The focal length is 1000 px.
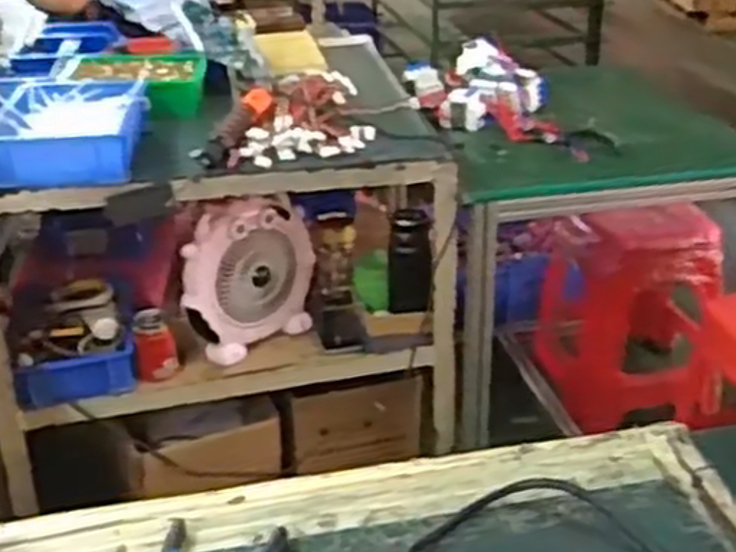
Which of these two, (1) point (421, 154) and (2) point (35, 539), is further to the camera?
(1) point (421, 154)

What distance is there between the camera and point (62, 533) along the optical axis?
84.7 centimetres

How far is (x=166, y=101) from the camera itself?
1.891 metres

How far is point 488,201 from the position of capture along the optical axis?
1.800 m

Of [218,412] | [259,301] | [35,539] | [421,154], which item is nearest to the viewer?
[35,539]

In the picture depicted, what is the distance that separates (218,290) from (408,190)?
2.680 feet

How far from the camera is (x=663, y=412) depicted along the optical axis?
214.2 cm

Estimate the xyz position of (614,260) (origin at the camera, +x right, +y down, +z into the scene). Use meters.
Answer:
(0.580, -0.038, 2.310)

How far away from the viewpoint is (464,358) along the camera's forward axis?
6.404ft

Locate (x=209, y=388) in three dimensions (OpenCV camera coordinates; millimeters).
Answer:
(-292, 207, 1923)

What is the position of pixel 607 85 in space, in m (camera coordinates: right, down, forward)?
(0.592, -0.470, 2.406)

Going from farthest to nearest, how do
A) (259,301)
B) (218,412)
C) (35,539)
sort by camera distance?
(218,412) > (259,301) > (35,539)

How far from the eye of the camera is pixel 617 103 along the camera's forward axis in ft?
7.844

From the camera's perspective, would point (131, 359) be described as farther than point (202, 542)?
Yes

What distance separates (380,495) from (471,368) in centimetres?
108.4

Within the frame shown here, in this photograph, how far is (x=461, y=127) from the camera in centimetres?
207.8

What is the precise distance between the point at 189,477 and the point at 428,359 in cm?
50.5

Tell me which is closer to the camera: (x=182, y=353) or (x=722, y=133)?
(x=182, y=353)

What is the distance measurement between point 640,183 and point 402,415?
69.8 centimetres

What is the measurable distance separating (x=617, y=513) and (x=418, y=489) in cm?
17.4

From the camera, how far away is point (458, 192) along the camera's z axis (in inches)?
68.76

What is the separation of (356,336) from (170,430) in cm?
41.2

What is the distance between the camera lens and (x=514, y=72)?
2.188m
